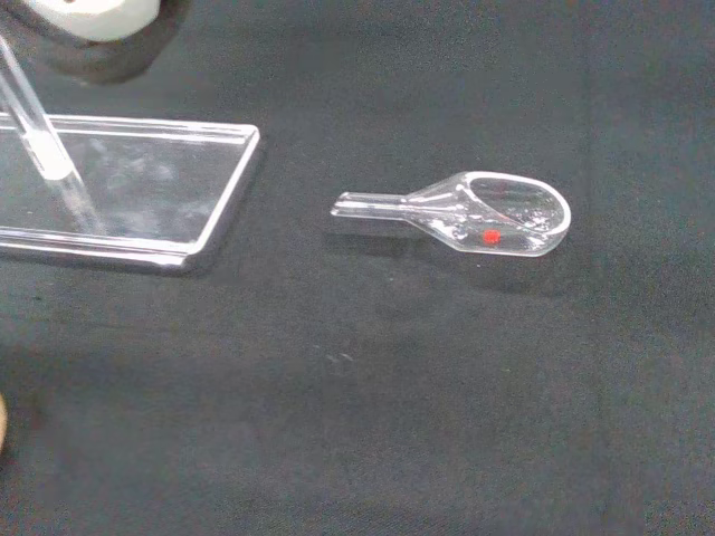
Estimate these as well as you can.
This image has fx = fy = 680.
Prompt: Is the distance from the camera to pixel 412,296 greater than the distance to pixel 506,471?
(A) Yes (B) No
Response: (A) Yes

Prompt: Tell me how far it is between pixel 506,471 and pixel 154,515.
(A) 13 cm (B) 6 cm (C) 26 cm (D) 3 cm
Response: (A) 13 cm

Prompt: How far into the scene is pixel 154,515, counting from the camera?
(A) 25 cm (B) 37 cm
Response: (A) 25 cm

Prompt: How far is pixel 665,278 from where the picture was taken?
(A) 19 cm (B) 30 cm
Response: (B) 30 cm

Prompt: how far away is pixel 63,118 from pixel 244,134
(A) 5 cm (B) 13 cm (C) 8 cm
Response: (B) 13 cm

